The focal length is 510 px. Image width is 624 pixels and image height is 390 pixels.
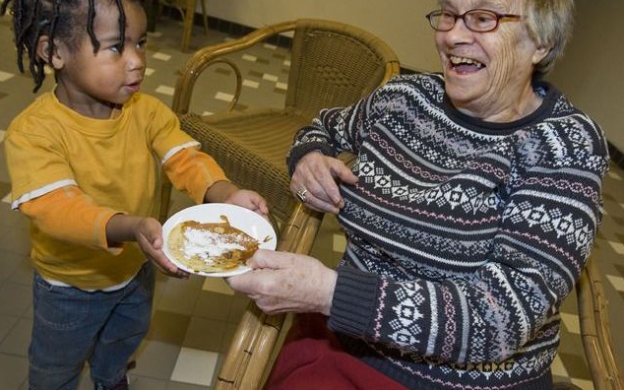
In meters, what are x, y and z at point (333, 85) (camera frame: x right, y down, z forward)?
(0.09, -0.48, 2.26)

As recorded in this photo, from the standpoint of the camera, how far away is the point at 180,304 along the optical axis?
6.55 ft

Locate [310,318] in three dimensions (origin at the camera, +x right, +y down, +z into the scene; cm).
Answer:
(0, 29, 120)

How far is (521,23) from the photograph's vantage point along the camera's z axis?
41.2 inches

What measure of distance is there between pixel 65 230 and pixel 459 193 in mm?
785

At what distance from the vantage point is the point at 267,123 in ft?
7.52

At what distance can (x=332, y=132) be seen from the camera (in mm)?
1434

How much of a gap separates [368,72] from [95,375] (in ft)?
4.83

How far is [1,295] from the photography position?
1.81 metres

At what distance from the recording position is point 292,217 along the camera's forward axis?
3.99 ft

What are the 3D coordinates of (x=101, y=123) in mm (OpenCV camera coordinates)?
(-453, -154, 1106)

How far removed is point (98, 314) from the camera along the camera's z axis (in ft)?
4.18

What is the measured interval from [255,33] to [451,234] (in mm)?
1471

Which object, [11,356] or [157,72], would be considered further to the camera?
[157,72]

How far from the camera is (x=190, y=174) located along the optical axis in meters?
1.28

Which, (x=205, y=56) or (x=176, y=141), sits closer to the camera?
(x=176, y=141)

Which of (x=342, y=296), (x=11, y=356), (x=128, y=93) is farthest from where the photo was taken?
(x=11, y=356)

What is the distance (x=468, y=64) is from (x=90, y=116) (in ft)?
2.76

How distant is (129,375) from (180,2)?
13.3ft

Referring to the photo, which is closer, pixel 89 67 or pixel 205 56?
pixel 89 67

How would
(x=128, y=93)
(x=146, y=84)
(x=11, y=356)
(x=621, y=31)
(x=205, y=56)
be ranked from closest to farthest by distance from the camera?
(x=128, y=93) < (x=11, y=356) < (x=205, y=56) < (x=146, y=84) < (x=621, y=31)

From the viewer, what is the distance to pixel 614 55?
15.9 feet

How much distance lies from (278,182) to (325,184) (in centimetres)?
63
